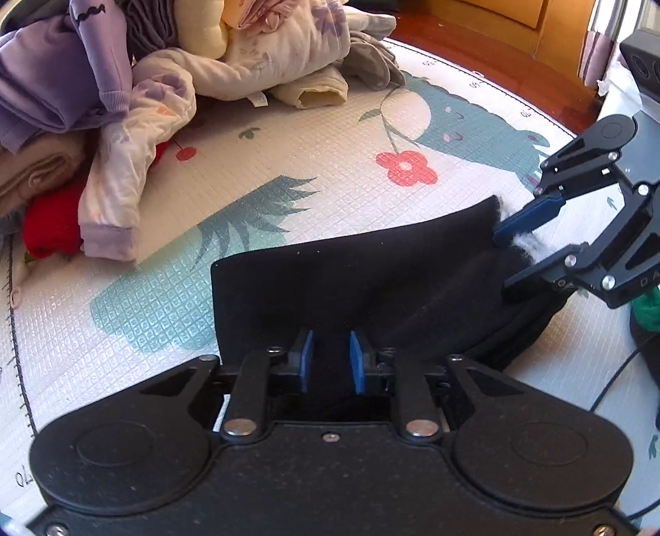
Prompt: Check whether the distance from the camera to the point at (157, 88) is below 40 centimetres. Return JSON.
Response: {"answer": true}

Prompt: Can you tell me which is farther away, the point at (243, 324) or the point at (178, 187)? Return JSON.
Response: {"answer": "point at (178, 187)"}

Prompt: Please report the distance between the lens and the point at (426, 206). (Unit: centimetres) Return JSON.
Response: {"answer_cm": 25.2}

